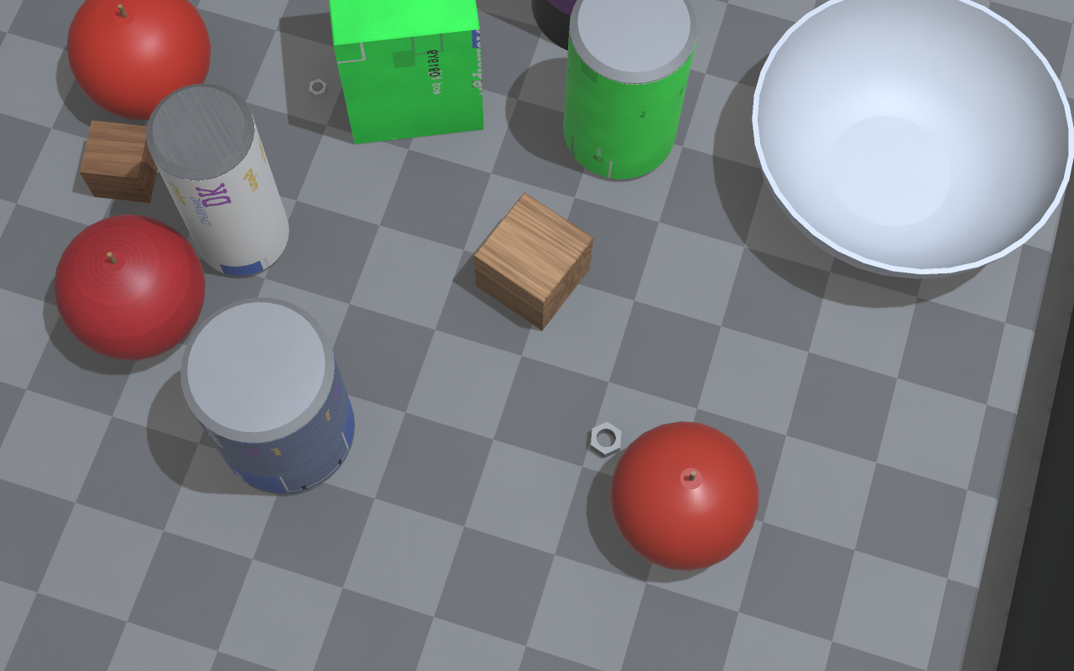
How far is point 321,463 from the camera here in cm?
80.9

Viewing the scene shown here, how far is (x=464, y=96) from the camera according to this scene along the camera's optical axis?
87.5 centimetres

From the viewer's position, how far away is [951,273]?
823 millimetres

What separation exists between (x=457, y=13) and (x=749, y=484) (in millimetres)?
285

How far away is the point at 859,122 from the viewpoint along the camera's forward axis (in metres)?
0.92

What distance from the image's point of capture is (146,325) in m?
0.81

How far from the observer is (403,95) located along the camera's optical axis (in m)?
0.86

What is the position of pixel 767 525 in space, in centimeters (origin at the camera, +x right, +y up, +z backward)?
(12.4, -10.2, -83.8)

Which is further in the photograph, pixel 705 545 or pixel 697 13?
pixel 697 13

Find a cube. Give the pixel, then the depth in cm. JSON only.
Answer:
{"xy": [118, 162], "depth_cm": 87.0}

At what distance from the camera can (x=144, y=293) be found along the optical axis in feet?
2.65

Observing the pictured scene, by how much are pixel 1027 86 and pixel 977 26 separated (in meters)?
0.04

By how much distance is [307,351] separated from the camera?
752 mm

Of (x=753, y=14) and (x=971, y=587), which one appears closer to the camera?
(x=971, y=587)

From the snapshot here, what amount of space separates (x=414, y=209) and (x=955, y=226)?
309 millimetres

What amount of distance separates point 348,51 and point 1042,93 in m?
0.39

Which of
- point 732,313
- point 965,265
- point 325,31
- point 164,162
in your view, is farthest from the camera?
point 325,31

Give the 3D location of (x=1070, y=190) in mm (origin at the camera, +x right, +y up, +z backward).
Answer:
(571, 155, -1670)
